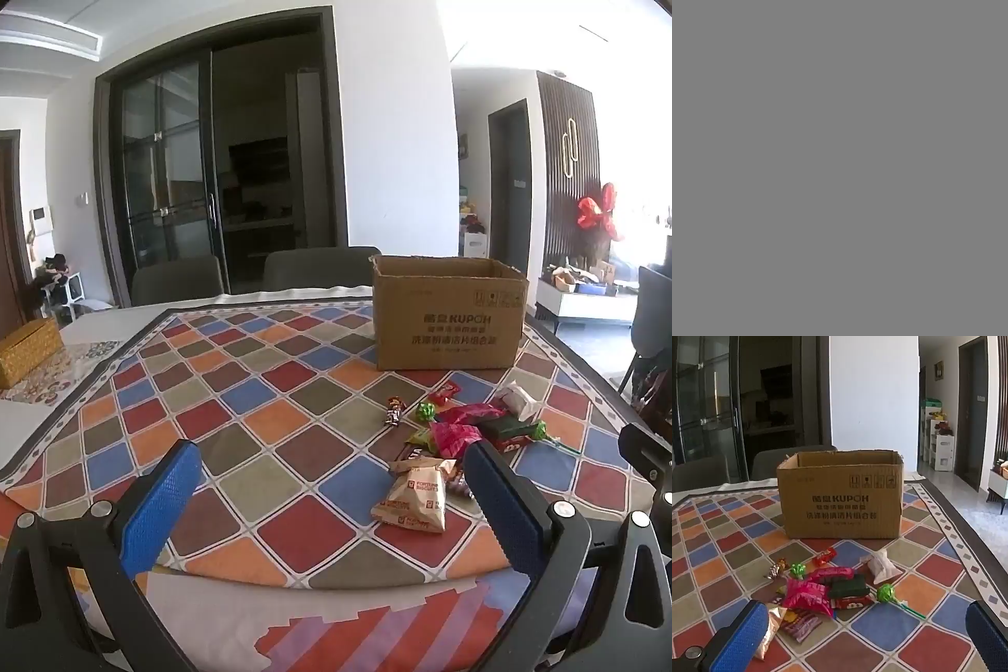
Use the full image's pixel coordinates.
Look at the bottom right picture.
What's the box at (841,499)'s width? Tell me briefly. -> Around 22.7 cm across.
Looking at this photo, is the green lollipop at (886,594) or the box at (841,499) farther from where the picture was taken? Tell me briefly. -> The box is more distant.
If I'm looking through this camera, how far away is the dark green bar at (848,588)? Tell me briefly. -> 29.9 cm.
